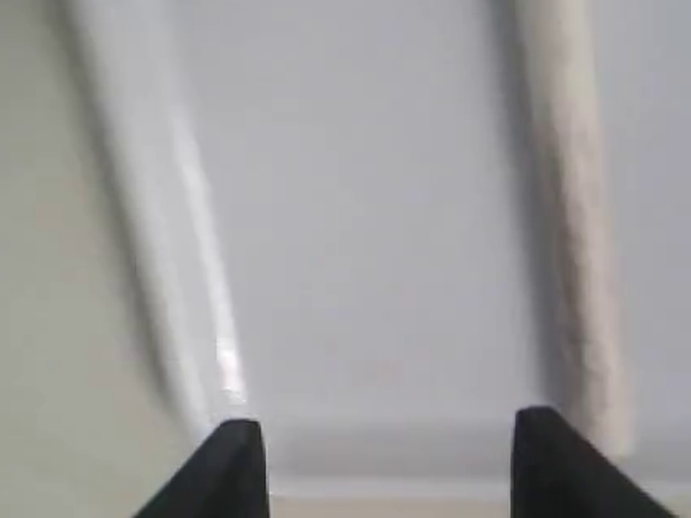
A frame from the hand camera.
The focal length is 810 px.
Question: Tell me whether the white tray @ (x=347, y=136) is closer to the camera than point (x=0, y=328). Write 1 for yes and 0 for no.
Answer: 1

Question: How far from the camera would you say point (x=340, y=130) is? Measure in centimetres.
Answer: Approximately 20.0 centimetres.

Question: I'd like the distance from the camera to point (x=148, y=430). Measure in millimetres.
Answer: Estimated at 245 millimetres.

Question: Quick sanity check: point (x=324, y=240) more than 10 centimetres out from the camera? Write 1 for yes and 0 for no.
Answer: 1

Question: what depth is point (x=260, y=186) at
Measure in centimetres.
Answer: Roughly 20.8 centimetres.

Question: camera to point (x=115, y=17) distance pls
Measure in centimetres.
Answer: It's 19.3 centimetres away.

